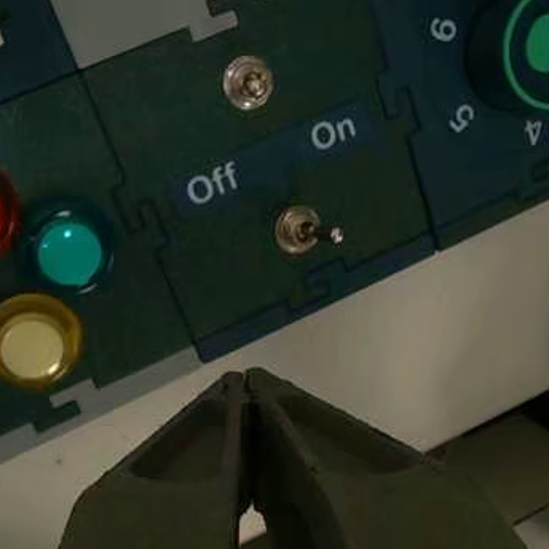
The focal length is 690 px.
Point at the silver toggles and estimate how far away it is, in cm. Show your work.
Position in the image: (248, 83)
Edge pixels: (248, 56), (248, 110)
Apparent size = 110 - 56 = 54 px
Real size ≈ 1.7 cm
Depth = focal length * real size / apparent size = 690 * 1.7 / 54 = 21.7 cm
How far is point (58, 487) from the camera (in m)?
0.343
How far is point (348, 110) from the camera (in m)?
0.240
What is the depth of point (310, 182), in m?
0.243
